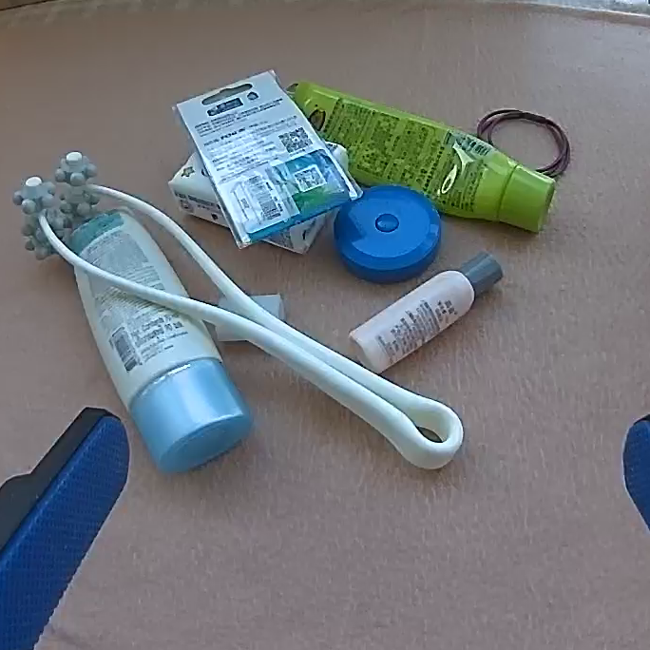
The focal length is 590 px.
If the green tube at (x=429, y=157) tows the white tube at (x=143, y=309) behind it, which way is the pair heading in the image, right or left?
right
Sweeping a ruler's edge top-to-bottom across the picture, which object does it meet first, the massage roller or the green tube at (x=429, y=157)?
the green tube
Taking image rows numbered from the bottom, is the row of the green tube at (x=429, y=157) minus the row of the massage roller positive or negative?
positive
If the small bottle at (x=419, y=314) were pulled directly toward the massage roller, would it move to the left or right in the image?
left
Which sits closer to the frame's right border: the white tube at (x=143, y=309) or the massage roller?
the massage roller
